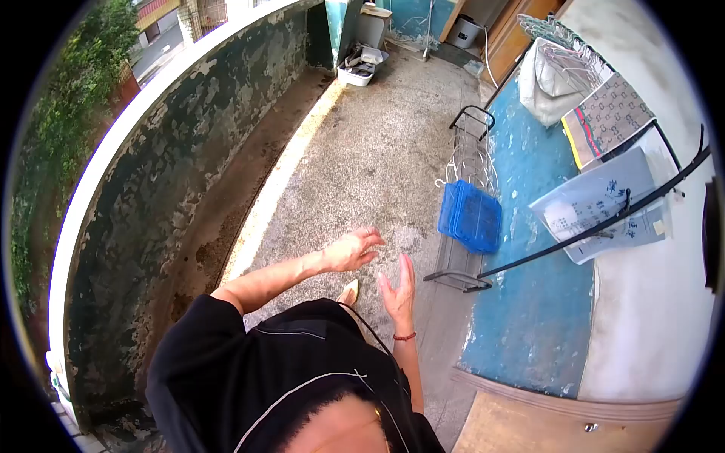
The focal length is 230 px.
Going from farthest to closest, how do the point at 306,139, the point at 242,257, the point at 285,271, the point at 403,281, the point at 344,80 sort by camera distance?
the point at 344,80, the point at 306,139, the point at 242,257, the point at 403,281, the point at 285,271

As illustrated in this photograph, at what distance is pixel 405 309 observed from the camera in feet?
1.482

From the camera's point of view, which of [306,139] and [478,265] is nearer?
[478,265]

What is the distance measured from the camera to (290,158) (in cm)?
156.4

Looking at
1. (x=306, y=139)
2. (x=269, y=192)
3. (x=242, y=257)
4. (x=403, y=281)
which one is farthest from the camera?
(x=306, y=139)

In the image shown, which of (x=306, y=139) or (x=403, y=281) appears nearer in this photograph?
(x=403, y=281)

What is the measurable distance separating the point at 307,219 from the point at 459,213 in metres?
0.953

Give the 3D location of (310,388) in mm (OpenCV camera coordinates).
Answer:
(-53, 144, 180)

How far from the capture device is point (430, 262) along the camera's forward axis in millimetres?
1526

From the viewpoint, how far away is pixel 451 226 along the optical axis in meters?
1.311

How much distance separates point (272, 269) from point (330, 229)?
3.589 feet

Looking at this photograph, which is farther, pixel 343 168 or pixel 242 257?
pixel 343 168

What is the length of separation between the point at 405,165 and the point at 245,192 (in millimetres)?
1207

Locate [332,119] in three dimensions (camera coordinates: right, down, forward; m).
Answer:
(-0.286, -0.959, 1.743)

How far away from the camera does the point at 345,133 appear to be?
171.2 cm

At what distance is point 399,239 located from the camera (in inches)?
60.60

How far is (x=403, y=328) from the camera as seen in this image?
44.1 centimetres

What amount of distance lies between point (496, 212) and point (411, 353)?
4.356 ft

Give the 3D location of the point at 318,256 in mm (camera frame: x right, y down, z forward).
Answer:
(-89, 39, 418)

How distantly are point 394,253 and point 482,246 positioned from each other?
1.907ft

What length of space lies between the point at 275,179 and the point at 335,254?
4.246ft

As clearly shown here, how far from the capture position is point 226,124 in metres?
1.213

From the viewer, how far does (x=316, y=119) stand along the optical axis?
1.713 m
